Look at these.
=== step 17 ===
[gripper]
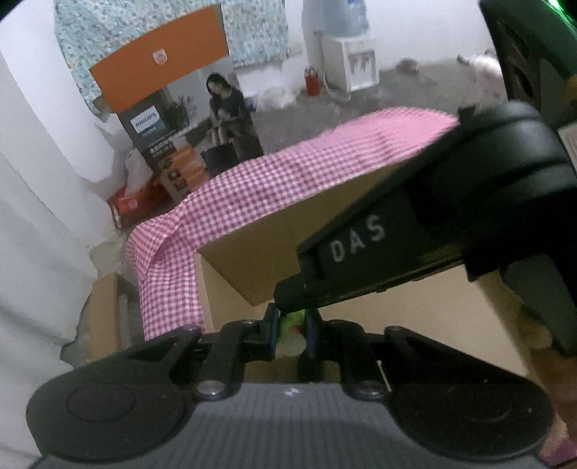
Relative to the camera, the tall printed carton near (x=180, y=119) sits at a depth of 84cm.
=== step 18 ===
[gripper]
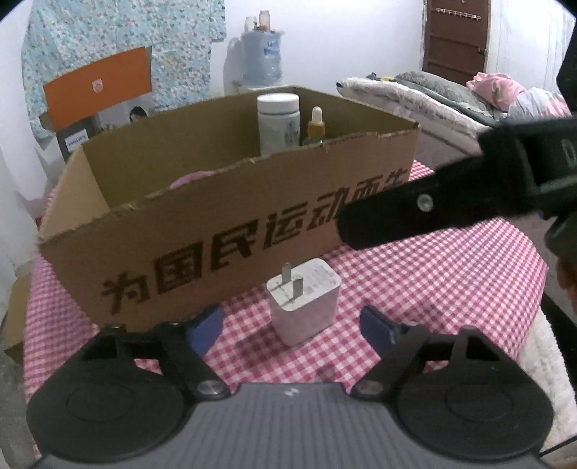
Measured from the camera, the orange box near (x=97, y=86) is 70cm away.
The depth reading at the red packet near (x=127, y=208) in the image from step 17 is 105cm.
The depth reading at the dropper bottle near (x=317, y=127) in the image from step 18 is 29cm.
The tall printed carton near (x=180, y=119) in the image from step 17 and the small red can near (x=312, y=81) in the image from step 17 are 96cm apart.
